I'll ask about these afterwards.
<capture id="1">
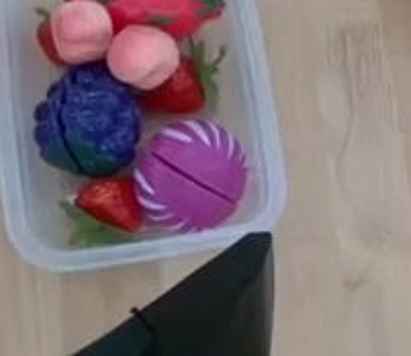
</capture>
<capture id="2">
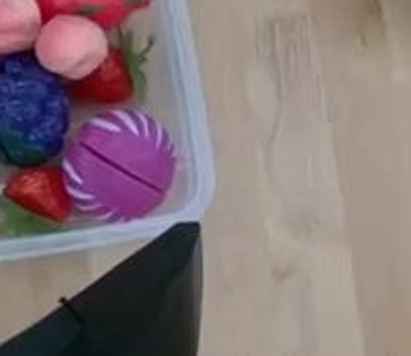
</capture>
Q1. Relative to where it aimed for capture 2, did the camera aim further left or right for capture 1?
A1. Left.

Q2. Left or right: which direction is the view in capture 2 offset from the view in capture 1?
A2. Right.

